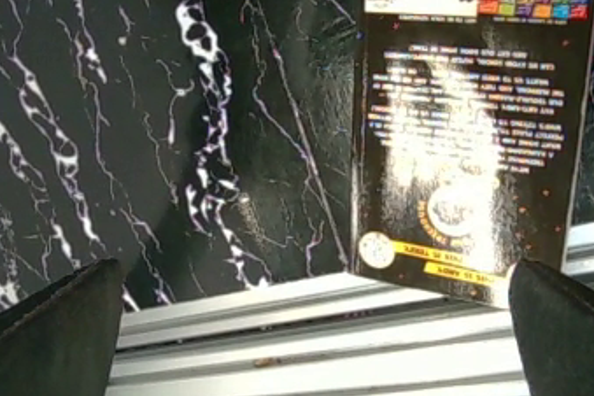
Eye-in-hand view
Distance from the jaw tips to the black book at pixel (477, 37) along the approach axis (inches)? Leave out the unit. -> 8.4
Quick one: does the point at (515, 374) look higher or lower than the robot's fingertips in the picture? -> lower
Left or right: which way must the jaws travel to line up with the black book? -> right
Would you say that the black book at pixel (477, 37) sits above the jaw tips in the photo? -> yes
